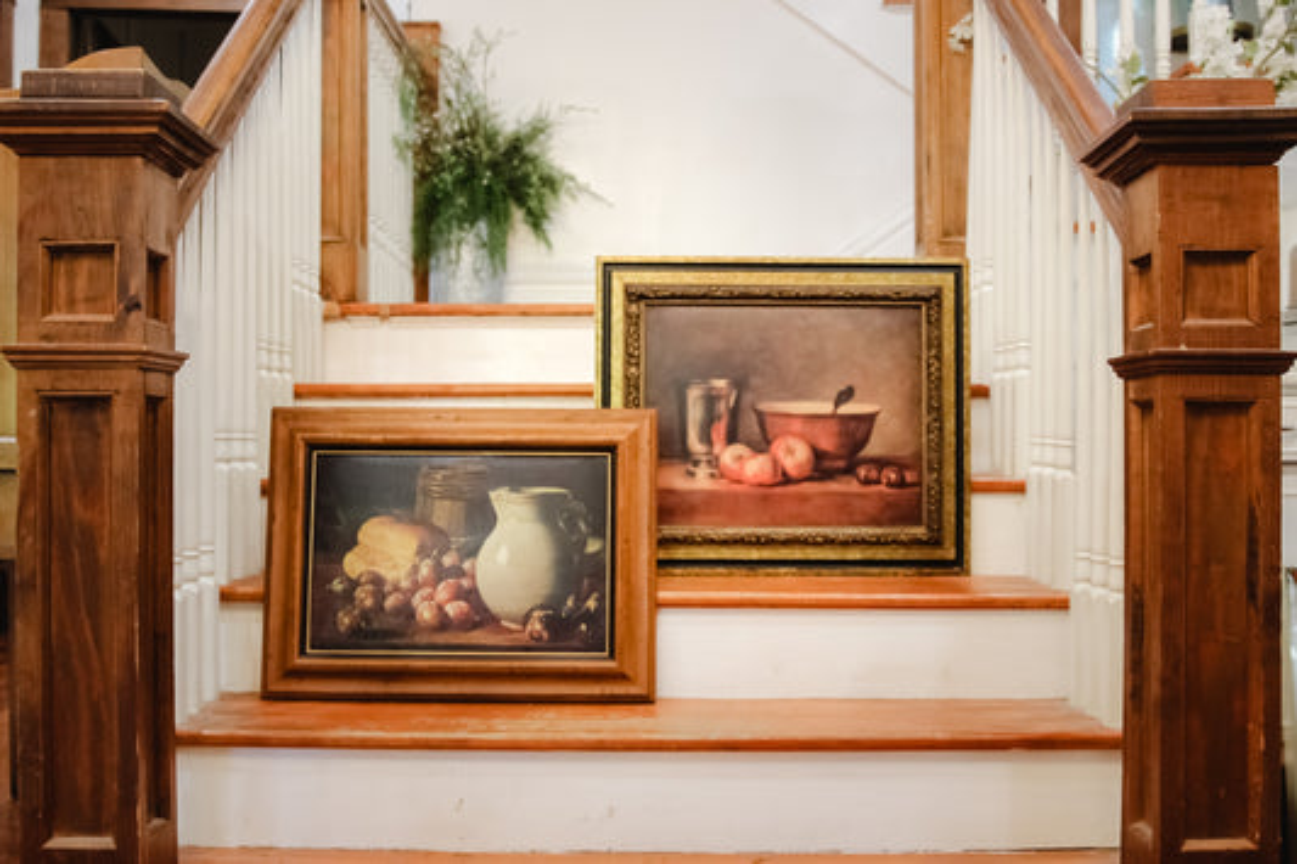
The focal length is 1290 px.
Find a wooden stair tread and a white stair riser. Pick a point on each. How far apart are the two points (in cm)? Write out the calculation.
Wooden stair tread: pixel (650, 724), depth ~ 201.9 cm
White stair riser: pixel (646, 799), depth ~ 198.2 cm
Difference across the image ~ 10.8 cm
Depth difference = 201.9 - 198.2 = 3.7 cm
Distance = sqrt(difference across the image**2 + depth difference**2) = sqrt(10.8**2 + 3.7**2) = 11.4 cm
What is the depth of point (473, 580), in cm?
216.1
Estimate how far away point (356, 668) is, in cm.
212.1
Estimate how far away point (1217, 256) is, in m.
1.759
